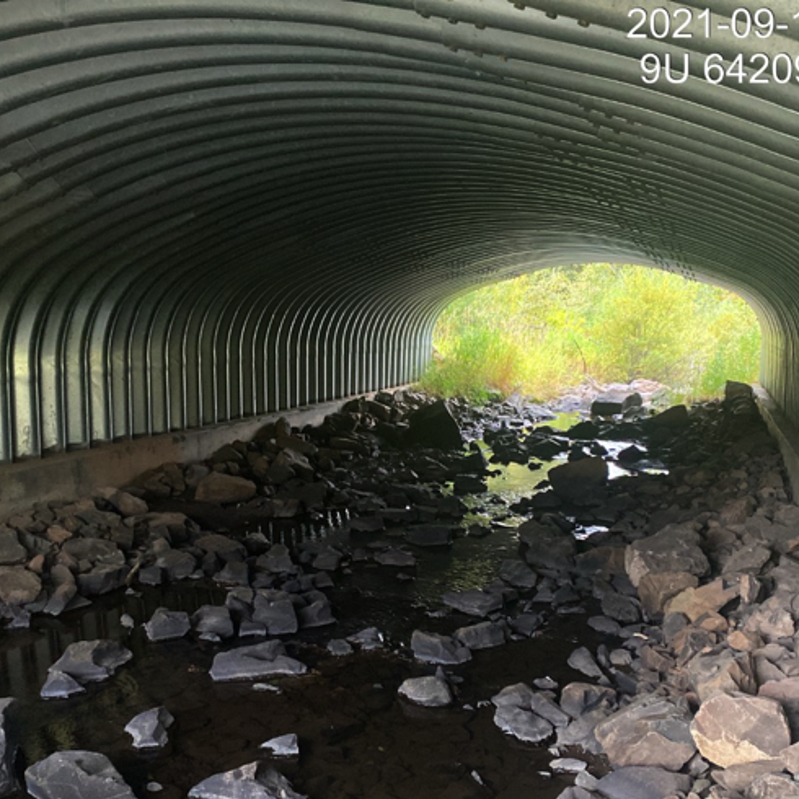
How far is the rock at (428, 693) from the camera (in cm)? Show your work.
Endpoints: (397, 691), (451, 691)
Physical size ~ 33.8 cm
Size in the image = 451 - 397 = 54 px
Focal length ~ 1000 px
Distance from the camera = focal length * physical size / size in the image = 1000 * 33.8 / 54 = 625.9 cm
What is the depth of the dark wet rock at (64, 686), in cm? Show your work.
Endpoints: (40, 689), (84, 689)
Physical size ~ 28.9 cm
Size in the image = 84 - 40 = 44 px
Distance from the camera = focal length * physical size / size in the image = 1000 * 28.9 / 44 = 656.8 cm
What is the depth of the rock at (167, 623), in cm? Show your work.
Endpoints: (143, 625), (191, 625)
Physical size ~ 36.1 cm
Size in the image = 191 - 143 = 48 px
Distance from the camera = focal length * physical size / size in the image = 1000 * 36.1 / 48 = 752.1 cm
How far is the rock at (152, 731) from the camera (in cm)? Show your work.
Endpoints: (124, 728), (170, 727)
Physical size ~ 26.4 cm
Size in the image = sqrt((170 - 124)**2 + (728 - 727)**2) = 46 px
Distance from the camera = focal length * physical size / size in the image = 1000 * 26.4 / 46 = 573.9 cm
